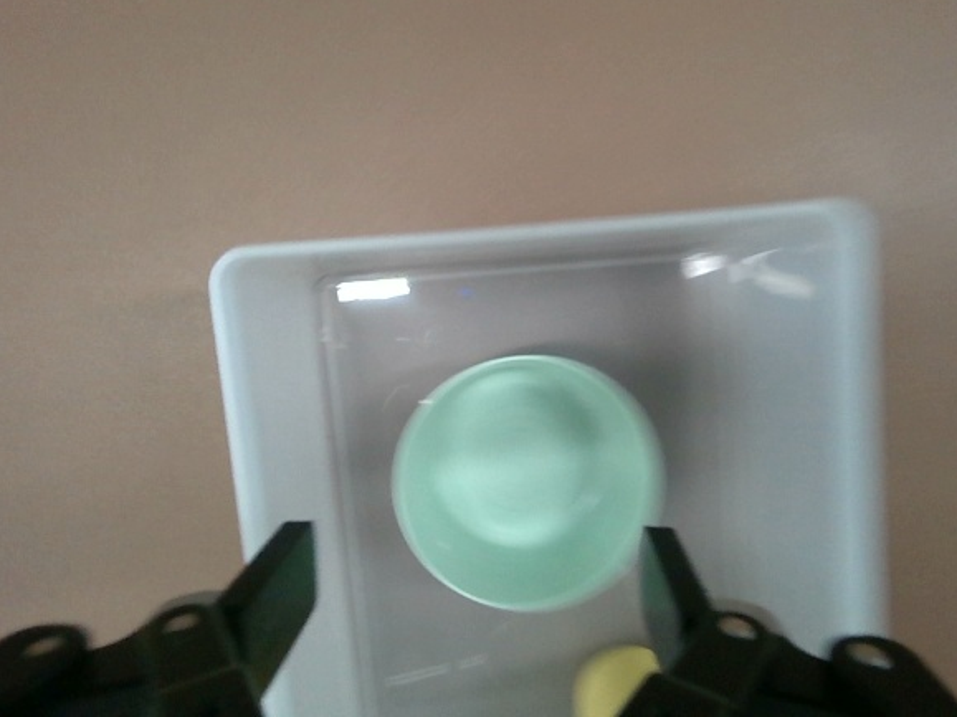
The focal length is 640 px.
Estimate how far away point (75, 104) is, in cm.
32.1
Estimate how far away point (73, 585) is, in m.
0.337
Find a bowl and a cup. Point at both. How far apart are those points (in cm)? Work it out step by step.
Bowl: pixel (524, 478), depth ≈ 34.9 cm
Cup: pixel (614, 681), depth ≈ 33.8 cm
Gap across the image ≈ 11.6 cm
Depth gap = 34.9 - 33.8 = 1.1 cm
Total distance = sqrt(gap across the image^2 + depth gap^2) = sqrt(11.6^2 + 1.1^2) = 11.7 cm
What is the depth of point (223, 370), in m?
0.228
